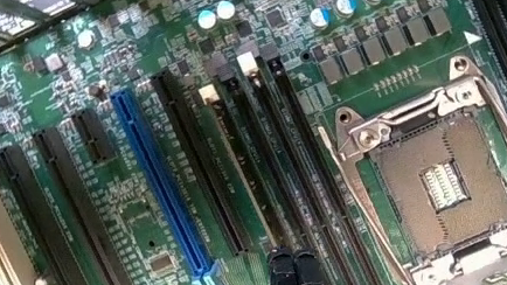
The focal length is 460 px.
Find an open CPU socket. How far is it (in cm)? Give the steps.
Position in the image: (438, 183)
Edges: (406, 102), (495, 273)
Size in pixels = sqrt((495 - 406)**2 + (273 - 102)**2) = 193 px
True size ~ 8.4 cm
Distance = focal length * true size / size in pixels = 460 * 8.4 / 193 = 20.0 cm
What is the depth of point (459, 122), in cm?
20.4
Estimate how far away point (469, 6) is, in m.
0.203
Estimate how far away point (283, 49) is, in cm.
20.8
